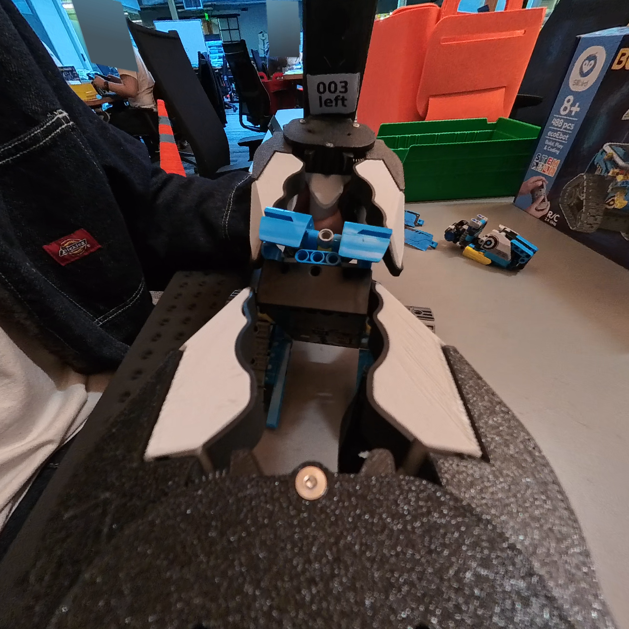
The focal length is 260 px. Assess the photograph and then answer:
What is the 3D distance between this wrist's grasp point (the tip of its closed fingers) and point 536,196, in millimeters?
522

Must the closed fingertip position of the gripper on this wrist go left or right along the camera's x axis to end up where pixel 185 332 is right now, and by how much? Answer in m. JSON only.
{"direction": "left", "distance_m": 0.128}

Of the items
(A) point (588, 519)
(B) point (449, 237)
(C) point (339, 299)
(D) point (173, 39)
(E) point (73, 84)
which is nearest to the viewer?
(C) point (339, 299)

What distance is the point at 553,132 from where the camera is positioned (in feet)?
1.329

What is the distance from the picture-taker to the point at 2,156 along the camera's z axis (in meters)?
0.197

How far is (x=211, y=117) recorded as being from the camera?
1200 mm

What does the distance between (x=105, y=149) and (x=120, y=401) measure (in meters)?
0.261

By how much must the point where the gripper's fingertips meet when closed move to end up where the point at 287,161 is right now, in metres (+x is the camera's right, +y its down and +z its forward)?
(-0.018, -0.092, 0.032)

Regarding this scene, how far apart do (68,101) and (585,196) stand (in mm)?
632

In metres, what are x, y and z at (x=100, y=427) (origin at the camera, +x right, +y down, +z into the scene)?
(-0.160, 0.084, 0.197)

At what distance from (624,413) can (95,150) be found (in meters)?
0.538

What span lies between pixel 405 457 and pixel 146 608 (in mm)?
55

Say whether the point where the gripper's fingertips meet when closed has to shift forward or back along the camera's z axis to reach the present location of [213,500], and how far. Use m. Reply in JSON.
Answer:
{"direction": "back", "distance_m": 0.103}

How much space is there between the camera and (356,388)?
0.222 m

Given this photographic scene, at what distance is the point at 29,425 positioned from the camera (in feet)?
0.735

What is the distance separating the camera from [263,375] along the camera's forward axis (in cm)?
19.3

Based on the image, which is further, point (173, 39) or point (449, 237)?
point (173, 39)

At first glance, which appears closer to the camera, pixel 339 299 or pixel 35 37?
pixel 339 299

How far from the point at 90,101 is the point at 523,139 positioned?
11.305 ft

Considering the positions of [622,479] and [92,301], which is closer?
[622,479]

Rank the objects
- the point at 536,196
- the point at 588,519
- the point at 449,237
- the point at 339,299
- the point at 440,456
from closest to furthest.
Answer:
the point at 440,456 → the point at 339,299 → the point at 588,519 → the point at 449,237 → the point at 536,196

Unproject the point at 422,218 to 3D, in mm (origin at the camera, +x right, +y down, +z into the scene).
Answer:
(195, -174, 477)

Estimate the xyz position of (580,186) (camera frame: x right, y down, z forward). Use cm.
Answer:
(38.5, -18.6, 38.2)

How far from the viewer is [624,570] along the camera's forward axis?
0.149m

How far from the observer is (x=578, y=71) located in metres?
0.357

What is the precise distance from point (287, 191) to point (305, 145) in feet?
0.149

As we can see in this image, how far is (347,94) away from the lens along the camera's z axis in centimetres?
20.4
